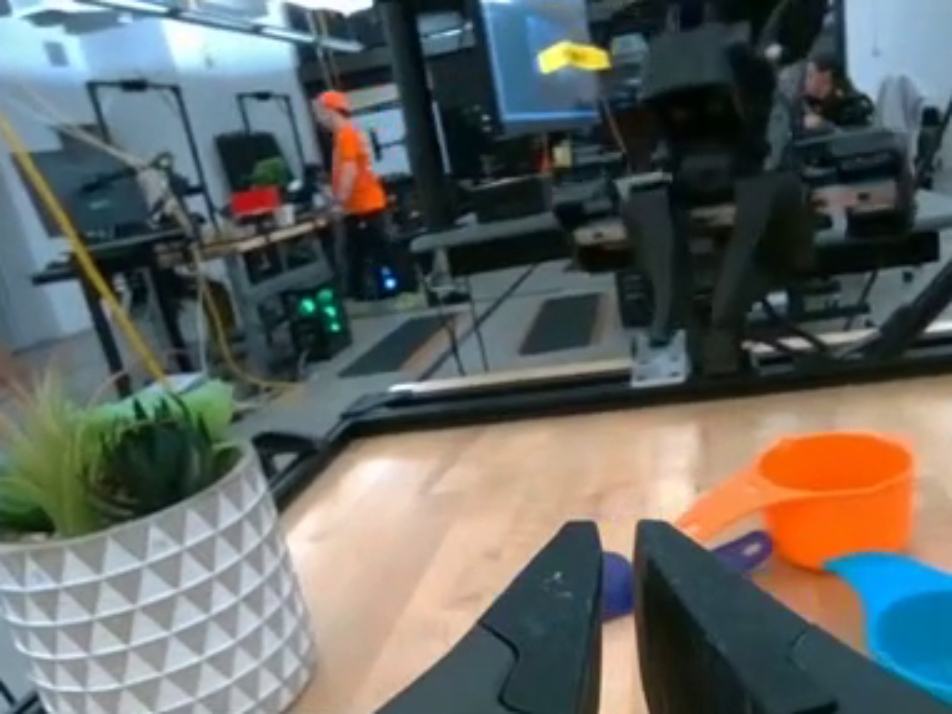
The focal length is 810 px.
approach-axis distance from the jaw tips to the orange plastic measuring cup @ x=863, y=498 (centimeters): 28.0
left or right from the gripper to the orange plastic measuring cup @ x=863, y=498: right
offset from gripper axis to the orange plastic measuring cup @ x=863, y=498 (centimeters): 15.5 to the right and 11.8 down
